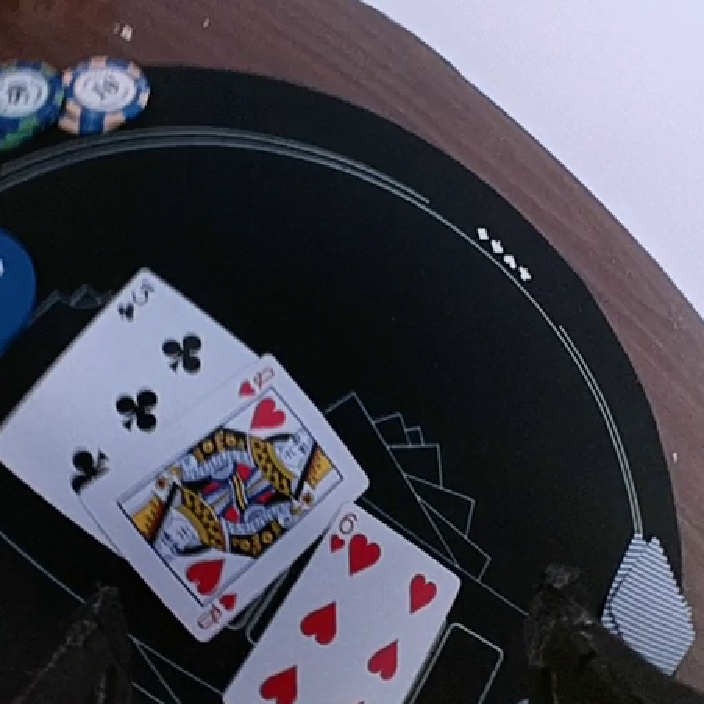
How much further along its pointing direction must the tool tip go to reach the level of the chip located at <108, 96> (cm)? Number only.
16.2
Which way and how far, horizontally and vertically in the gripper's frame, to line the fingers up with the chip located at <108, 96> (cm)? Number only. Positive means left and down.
+9.2, -10.4
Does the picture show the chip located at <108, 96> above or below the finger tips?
above
